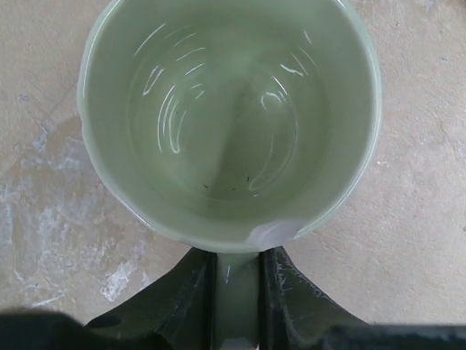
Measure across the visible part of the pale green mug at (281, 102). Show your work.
Actual span: about 8.5 cm
Opposite edges: (129, 207), (371, 40)
Span in the image = sqrt((371 - 129)^2 + (207 - 40)^2) = 294 px
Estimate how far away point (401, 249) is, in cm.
20.7
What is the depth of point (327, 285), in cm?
20.2
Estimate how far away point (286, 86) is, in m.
0.15
